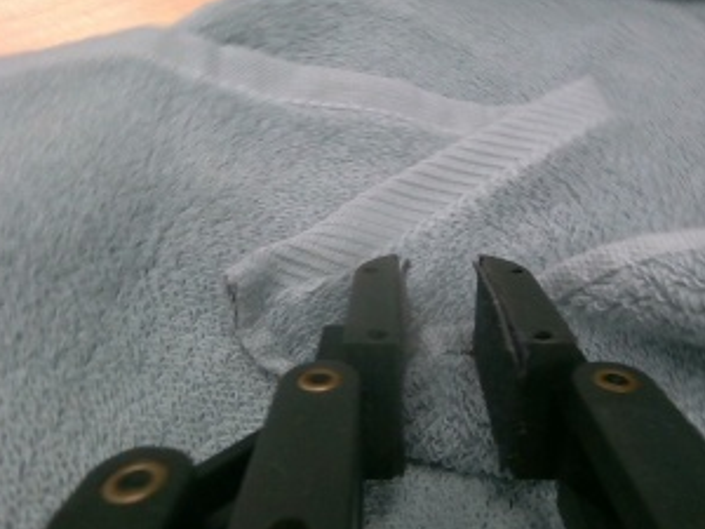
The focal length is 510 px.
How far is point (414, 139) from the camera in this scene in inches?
6.30

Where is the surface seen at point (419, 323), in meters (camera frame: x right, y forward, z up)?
(0.014, 0.108, -0.013)

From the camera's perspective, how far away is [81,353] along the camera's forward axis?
95 mm

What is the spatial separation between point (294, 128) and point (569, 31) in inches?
5.37

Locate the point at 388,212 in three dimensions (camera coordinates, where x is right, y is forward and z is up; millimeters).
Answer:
(10, 132, 13)

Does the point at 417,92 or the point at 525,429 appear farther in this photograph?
the point at 417,92

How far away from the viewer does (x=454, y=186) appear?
0.143 meters

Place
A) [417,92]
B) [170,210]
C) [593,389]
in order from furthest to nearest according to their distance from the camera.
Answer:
[417,92] → [170,210] → [593,389]

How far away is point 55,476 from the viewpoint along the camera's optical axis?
8.3cm

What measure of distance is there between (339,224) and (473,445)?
0.060 metres

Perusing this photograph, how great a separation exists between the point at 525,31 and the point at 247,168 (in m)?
0.140

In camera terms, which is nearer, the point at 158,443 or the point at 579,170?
the point at 158,443

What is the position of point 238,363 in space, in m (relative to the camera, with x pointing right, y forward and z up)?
(-0.021, 0.096, -0.018)

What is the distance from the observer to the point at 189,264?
0.109 m

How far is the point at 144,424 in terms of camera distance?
88mm

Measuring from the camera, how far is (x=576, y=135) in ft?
0.539

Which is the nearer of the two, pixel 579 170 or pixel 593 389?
pixel 593 389

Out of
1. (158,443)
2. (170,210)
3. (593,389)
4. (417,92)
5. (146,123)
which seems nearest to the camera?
(593,389)

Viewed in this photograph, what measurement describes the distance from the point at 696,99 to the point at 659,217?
7.8 cm

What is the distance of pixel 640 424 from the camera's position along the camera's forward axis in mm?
58

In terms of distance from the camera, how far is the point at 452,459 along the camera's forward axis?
8.8 cm

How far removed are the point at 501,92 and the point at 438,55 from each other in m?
0.028

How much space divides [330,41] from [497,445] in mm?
155
